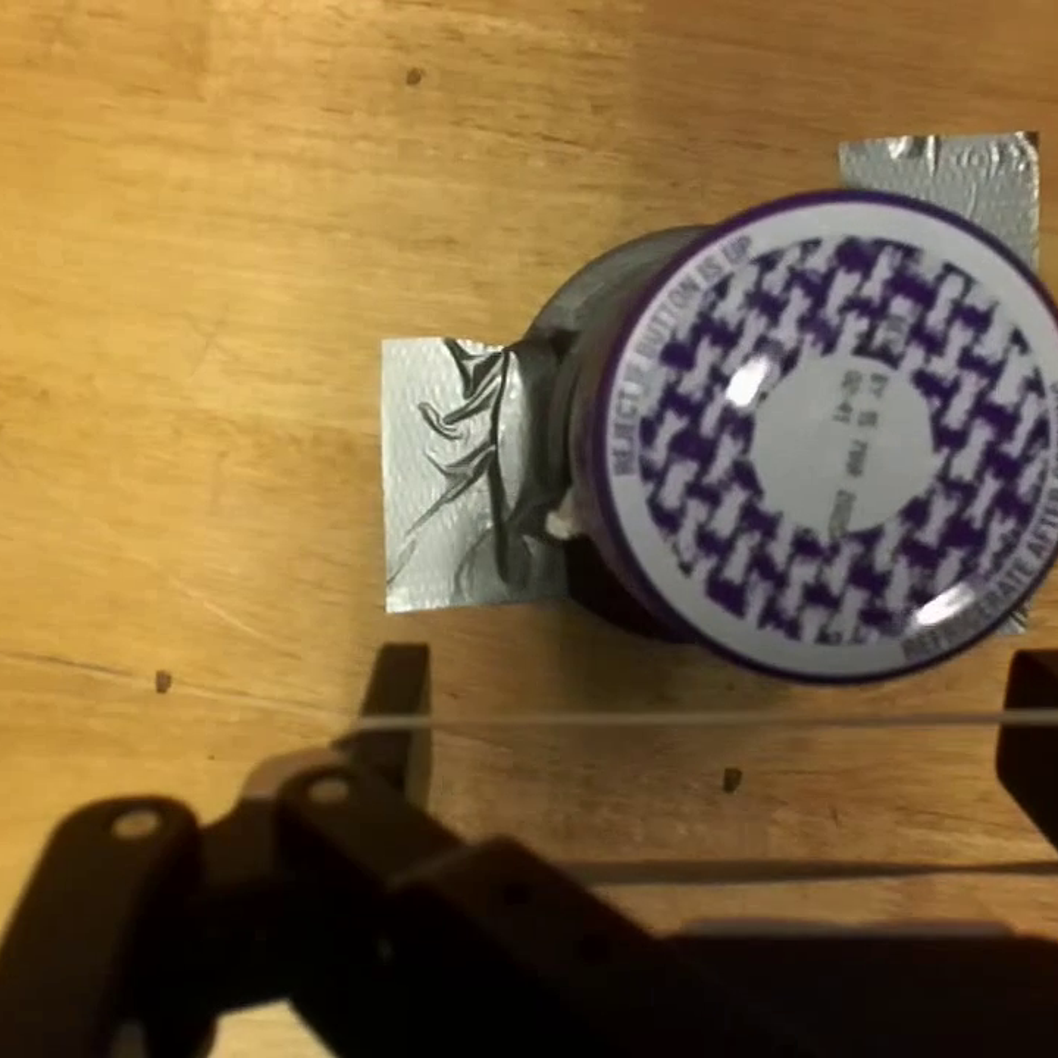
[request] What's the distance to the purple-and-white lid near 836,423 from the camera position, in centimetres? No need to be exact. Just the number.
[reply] 14
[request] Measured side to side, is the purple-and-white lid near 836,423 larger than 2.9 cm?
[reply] Yes.
